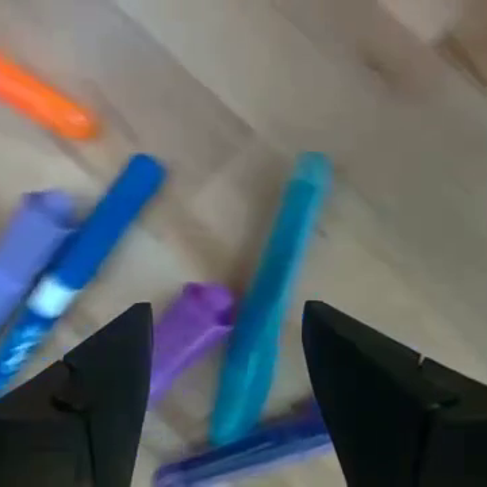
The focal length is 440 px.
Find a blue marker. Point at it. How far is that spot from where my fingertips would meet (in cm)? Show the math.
Where the fingertips would meet: pixel (234, 316), depth ≈ 10.9 cm
Blue marker: pixel (135, 184), depth ≈ 12.6 cm
Forward = object depth − fingertip depth = 12.6 − 10.9 = 1.7 cm
Right of the fingertips ≈ -2.7 cm
Down from the fingertips ≈ -3.5 cm
Straight-line distance = √(forward² + right² + down²) = √(1.7² + (-2.7)² + (-3.5)²) = 4.7 cm
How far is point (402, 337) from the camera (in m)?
0.122
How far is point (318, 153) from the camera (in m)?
0.120
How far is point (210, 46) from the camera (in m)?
0.123
